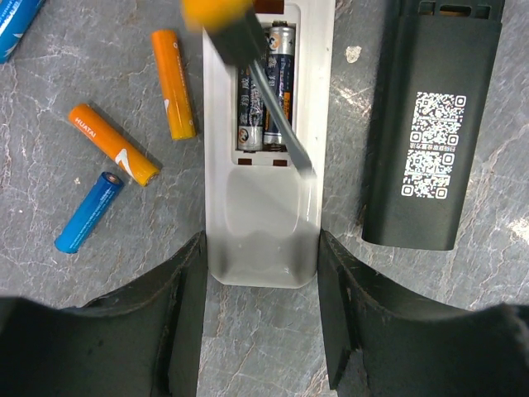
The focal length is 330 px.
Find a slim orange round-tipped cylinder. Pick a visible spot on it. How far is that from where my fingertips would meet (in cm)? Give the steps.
Where the fingertips would meet: at (264, 241), depth ~ 14.9 cm
Slim orange round-tipped cylinder: at (164, 40), depth ~ 12.7 cm
Forward = object depth - fingertip depth = 12.7 - 14.9 = -2.2 cm
Right of the fingertips ~ -3.9 cm
Down from the fingertips ~ -8.2 cm
Distance = sqrt(forward**2 + right**2 + down**2) = sqrt((-2.2)**2 + (-3.9)**2 + (-8.2)**2) = 9.3 cm
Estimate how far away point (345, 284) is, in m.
0.098
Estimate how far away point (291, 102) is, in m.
0.125
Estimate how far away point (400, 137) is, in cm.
12.7
